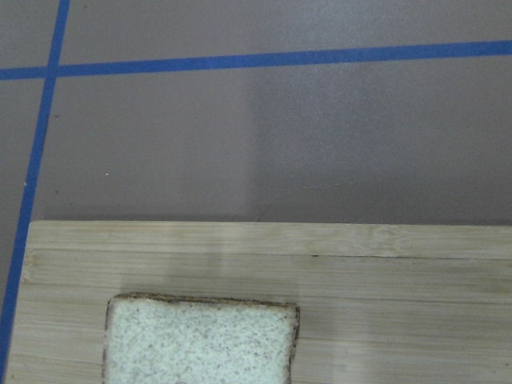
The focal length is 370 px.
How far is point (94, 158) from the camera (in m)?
0.276
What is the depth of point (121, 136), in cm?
27.6
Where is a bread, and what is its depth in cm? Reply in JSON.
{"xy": [162, 339], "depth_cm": 21.0}
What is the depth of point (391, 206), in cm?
23.2
